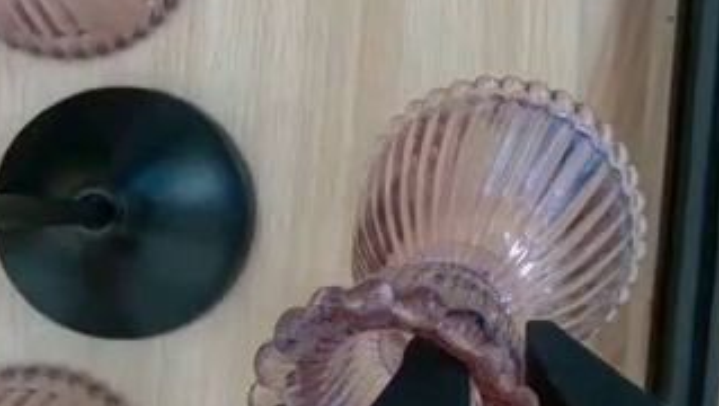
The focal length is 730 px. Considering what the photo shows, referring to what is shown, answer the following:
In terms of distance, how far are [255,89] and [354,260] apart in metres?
0.080

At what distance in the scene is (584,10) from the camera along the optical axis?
0.842 ft

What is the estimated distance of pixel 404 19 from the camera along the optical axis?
21.4 centimetres

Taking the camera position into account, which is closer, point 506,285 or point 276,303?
point 506,285

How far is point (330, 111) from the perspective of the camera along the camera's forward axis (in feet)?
0.697

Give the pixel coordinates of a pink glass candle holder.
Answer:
(496,219)

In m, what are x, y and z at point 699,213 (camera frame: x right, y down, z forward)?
(0.116, 0.003, 0.239)

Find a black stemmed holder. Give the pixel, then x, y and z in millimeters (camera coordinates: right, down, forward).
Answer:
(127,208), at (-57, 2, 191)

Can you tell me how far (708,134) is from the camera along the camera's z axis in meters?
0.243

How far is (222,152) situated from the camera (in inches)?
8.02

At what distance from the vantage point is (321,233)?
0.210 metres

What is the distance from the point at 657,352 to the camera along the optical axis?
0.806ft

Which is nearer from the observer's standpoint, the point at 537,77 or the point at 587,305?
the point at 587,305

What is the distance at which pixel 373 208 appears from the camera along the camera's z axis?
5.65 inches

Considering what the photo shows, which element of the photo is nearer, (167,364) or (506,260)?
(506,260)

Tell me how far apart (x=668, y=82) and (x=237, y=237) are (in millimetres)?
162

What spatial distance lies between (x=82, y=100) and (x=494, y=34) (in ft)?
0.378

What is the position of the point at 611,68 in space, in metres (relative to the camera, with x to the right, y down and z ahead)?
(0.090, -0.048, 0.256)

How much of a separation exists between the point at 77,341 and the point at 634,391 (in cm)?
16.9
